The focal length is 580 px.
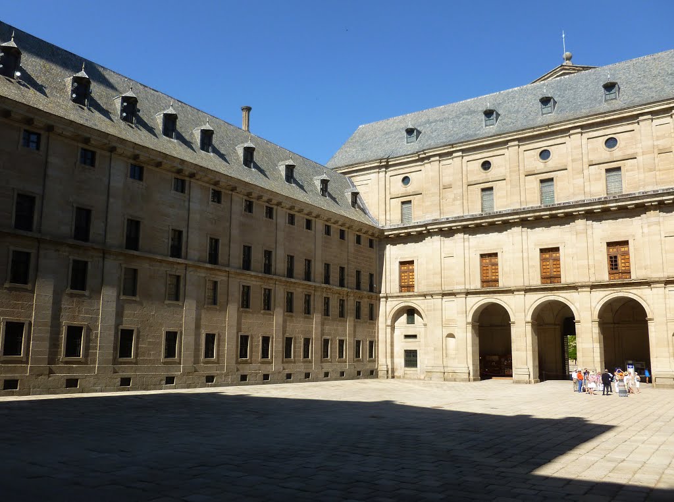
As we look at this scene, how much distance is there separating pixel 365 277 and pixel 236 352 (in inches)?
658

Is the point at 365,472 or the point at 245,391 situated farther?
the point at 245,391

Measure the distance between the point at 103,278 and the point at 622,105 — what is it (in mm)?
38083

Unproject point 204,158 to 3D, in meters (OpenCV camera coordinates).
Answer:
(-8.64, -6.02, 37.69)

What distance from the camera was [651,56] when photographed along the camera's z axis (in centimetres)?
4609

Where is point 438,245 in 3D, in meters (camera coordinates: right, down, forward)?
(8.56, -0.47, 48.72)

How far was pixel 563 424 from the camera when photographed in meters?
19.1

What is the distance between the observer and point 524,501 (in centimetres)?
902

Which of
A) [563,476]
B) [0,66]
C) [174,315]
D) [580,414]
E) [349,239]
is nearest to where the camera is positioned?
[563,476]

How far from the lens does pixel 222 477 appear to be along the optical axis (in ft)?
33.8

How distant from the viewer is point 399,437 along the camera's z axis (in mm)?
15812

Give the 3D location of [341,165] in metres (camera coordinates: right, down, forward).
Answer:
(0.48, -8.34, 56.59)

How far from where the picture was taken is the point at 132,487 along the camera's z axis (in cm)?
947

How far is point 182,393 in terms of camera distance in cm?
2955

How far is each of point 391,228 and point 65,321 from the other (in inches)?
1176

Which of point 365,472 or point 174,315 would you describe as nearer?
point 365,472

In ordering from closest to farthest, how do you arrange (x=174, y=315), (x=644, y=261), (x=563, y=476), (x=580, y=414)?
(x=563, y=476), (x=580, y=414), (x=174, y=315), (x=644, y=261)

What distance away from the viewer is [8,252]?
26438mm

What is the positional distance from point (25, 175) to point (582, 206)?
3611cm

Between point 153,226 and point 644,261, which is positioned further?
point 644,261

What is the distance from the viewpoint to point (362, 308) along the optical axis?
4991cm

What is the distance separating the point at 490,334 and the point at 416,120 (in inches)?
856

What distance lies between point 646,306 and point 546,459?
32100 millimetres
